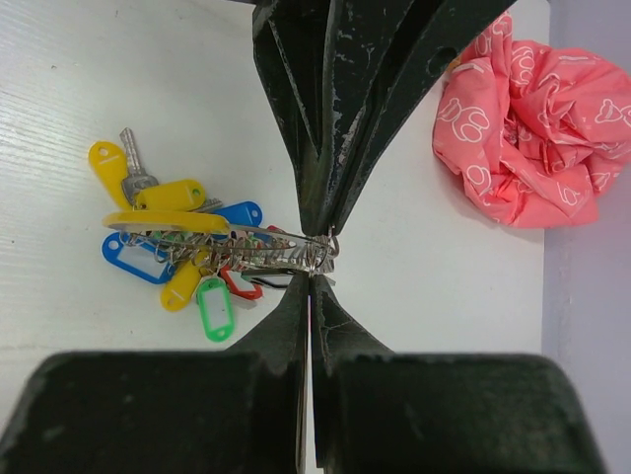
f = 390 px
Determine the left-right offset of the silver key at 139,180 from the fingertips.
0.114 m to the left
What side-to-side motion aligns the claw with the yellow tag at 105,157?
0.133 m to the left
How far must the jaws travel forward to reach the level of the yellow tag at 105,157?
0.115 m
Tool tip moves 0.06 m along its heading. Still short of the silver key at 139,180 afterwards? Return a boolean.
True
